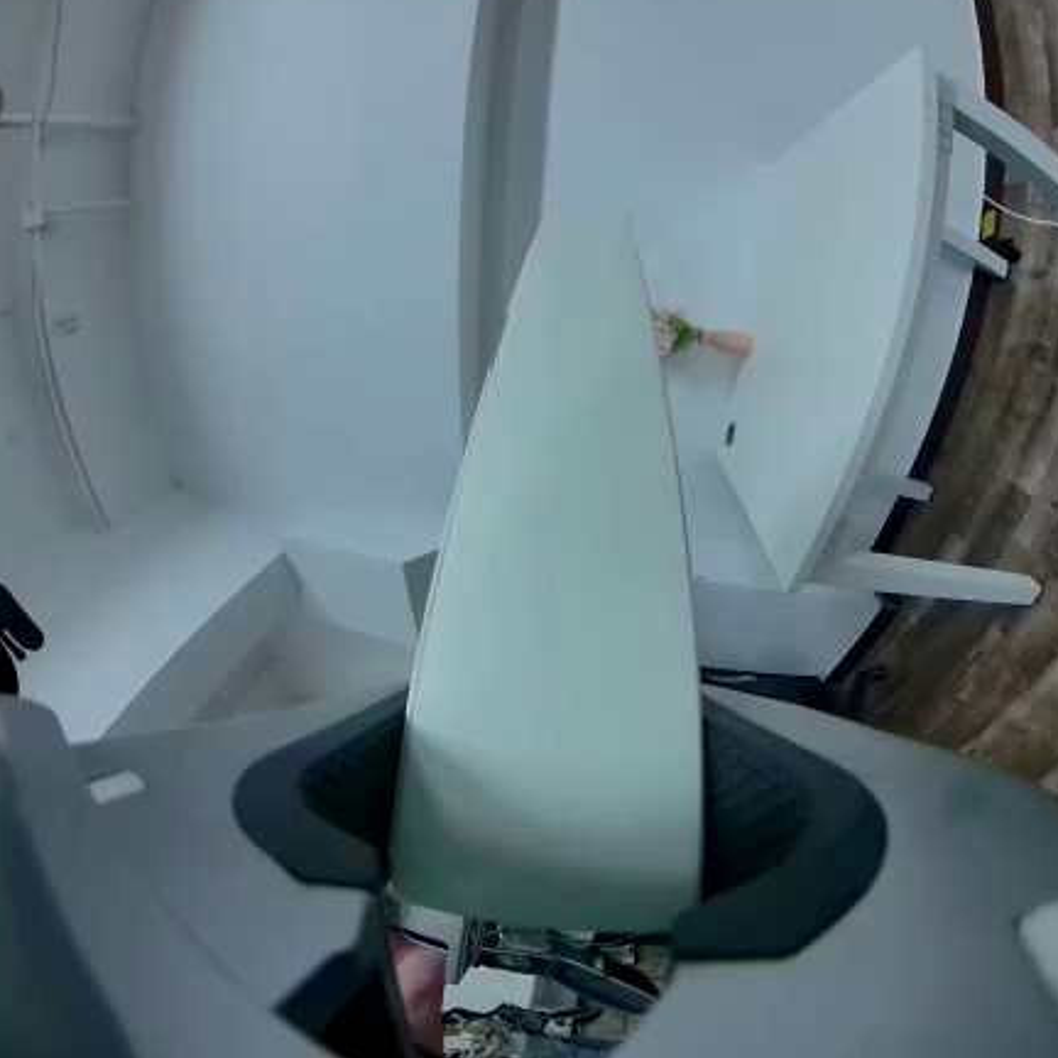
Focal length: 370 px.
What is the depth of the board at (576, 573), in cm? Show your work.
Real span ≈ 7.4 cm
Edges: (437, 573), (689, 573)
Span in pixels = 689 − 437 = 252 px
Distance = focal length × real span / span in pixels = 370 × 7.4 / 252 = 10.9 cm
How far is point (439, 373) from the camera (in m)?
0.927
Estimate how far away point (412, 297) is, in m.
0.832
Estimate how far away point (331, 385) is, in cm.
99.7
